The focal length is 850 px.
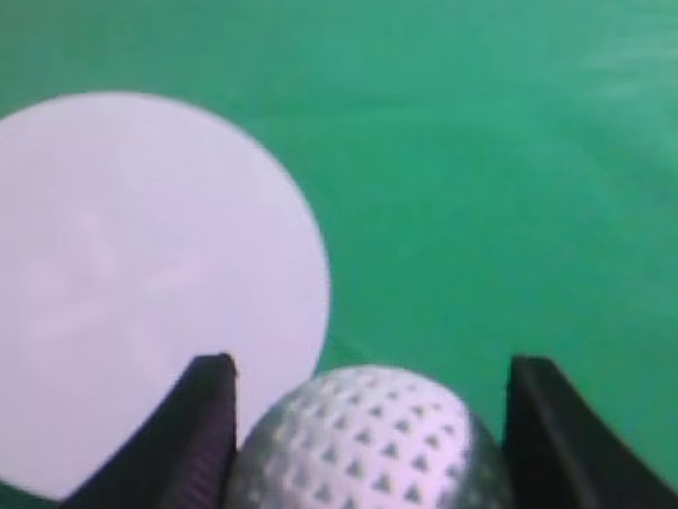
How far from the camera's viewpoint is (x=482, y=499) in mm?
103

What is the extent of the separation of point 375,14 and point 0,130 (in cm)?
11.0

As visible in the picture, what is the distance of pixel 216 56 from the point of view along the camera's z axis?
0.248m

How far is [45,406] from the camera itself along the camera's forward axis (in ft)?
0.790

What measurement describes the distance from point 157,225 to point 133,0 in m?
0.066

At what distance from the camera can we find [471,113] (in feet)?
0.832

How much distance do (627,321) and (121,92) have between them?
16.6cm

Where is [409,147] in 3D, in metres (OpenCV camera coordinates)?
(0.021, -0.032, 0.253)

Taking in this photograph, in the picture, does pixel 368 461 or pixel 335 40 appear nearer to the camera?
pixel 368 461

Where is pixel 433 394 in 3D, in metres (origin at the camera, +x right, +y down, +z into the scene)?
(0.012, 0.018, 0.111)

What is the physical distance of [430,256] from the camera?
0.255 metres

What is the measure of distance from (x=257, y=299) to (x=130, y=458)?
15.6cm

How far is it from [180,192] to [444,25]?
0.305 feet

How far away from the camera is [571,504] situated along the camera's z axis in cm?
8.5

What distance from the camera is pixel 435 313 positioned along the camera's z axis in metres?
0.256

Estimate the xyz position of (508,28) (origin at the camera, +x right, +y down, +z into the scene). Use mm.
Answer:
(51, -69, 253)

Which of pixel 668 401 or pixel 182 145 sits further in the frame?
pixel 668 401

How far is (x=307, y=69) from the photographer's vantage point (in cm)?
25.0

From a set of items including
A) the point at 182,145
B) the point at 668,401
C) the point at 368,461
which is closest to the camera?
the point at 368,461

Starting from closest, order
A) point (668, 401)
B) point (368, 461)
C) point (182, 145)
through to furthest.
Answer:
point (368, 461)
point (182, 145)
point (668, 401)

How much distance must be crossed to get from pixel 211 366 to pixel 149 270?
13.5 cm

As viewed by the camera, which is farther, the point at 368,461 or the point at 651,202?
the point at 651,202

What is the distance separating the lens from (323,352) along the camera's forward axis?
25.4 centimetres
